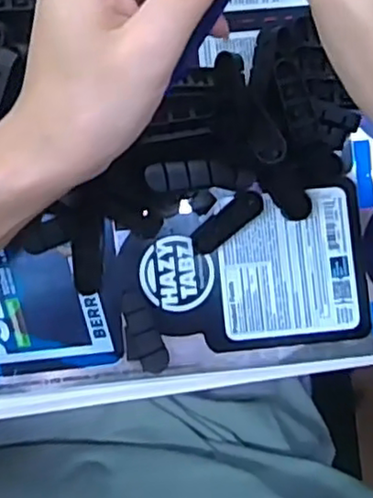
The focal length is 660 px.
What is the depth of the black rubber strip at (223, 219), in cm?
38.3
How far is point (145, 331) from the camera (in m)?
0.373
